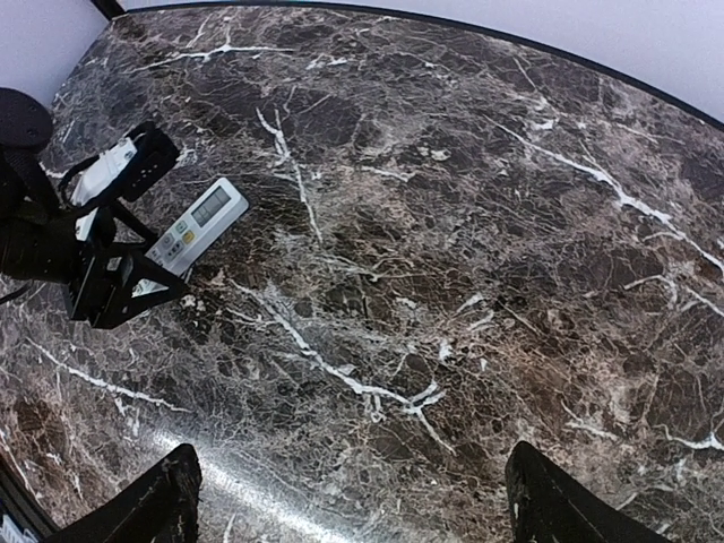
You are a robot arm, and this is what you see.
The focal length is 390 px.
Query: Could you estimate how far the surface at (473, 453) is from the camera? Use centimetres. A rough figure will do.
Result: About 25 centimetres
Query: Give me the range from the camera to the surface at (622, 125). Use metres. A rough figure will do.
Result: About 0.29 metres
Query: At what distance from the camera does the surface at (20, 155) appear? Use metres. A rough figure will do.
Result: About 0.15 metres
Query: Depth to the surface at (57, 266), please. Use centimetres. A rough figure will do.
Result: About 22 centimetres
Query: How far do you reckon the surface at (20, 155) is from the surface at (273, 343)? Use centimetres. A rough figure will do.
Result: About 23 centimetres
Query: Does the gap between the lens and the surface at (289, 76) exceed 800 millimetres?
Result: No
